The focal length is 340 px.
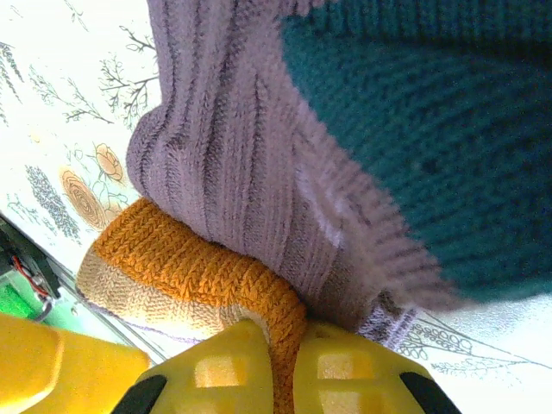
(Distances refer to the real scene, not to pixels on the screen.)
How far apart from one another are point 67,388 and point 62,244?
17.5cm

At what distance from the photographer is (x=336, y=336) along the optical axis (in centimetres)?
7.7

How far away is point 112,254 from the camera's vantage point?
3.62 inches

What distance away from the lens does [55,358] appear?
0.081 meters

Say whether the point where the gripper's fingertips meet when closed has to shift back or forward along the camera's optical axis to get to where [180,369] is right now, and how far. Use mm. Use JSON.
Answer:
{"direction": "back", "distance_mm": 29}

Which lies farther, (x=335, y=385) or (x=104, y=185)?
(x=104, y=185)

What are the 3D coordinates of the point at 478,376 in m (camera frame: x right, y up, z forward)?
(0.046, -0.039, 0.076)

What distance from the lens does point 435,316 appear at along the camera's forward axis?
7.5 cm

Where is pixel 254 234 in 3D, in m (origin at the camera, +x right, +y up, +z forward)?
(-0.006, -0.007, 0.085)

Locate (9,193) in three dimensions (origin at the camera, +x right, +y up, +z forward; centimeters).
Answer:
(-23.1, 1.1, 28.6)

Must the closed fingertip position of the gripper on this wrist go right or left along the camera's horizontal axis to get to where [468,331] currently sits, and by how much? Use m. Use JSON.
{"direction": "right", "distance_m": 0.040}

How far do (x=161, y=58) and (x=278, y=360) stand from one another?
0.076 metres

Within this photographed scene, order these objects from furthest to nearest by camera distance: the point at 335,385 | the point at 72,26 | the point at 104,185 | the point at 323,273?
1. the point at 104,185
2. the point at 72,26
3. the point at 323,273
4. the point at 335,385

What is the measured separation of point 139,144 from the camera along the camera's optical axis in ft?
0.291

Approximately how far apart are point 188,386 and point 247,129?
0.170 feet

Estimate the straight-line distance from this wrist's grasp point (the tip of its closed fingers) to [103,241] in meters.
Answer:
0.057

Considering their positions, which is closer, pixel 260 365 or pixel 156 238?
pixel 260 365

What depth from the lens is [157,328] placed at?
0.305ft

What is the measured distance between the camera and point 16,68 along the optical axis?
0.476 feet

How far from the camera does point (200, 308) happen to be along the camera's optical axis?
0.086m

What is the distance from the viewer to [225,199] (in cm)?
8.4

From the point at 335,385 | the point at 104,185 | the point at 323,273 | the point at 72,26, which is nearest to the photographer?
the point at 335,385

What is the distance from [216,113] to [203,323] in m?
0.053

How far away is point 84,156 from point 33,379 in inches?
3.95

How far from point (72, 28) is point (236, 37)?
0.239 ft

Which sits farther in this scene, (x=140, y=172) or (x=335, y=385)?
(x=140, y=172)

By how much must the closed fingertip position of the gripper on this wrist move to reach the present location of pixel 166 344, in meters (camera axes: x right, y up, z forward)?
(-0.076, -0.056, 0.129)
